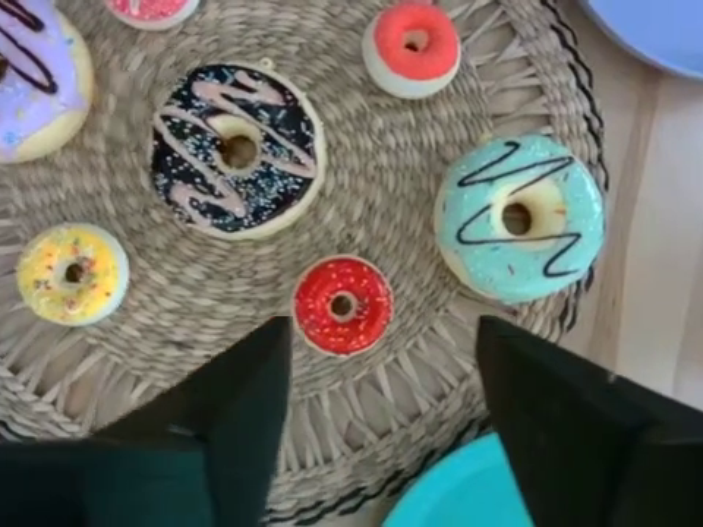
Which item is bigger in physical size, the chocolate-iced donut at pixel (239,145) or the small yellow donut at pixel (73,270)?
The chocolate-iced donut
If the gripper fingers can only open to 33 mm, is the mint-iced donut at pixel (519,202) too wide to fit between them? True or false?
True
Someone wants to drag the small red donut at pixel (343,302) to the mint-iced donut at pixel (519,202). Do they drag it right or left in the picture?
Right
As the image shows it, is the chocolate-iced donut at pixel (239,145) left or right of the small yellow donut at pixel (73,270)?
Right
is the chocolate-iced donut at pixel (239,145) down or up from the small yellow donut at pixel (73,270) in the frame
Up
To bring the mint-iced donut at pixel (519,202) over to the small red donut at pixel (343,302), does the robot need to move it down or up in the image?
Down
